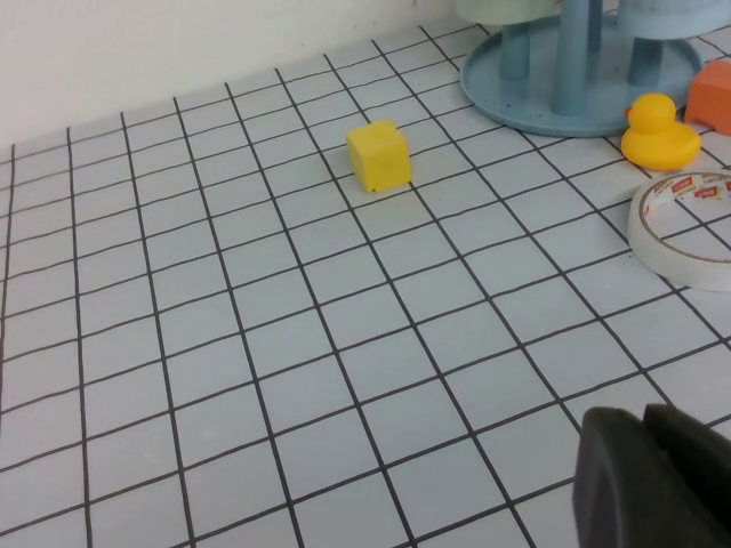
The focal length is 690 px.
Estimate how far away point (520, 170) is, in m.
0.49
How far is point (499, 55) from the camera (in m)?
0.60
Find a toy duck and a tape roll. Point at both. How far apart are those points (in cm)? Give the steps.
Toy duck: at (659, 130), depth ≈ 46.3 cm
Tape roll: at (691, 223), depth ≈ 43.2 cm
Gap in the image plane ≈ 6.4 cm
Depth gap = 46.3 - 43.2 = 3.1 cm
Distance = √(gap in the image plane² + depth gap²) = √(6.4² + 3.1²) = 7.1 cm
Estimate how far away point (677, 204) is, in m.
0.44
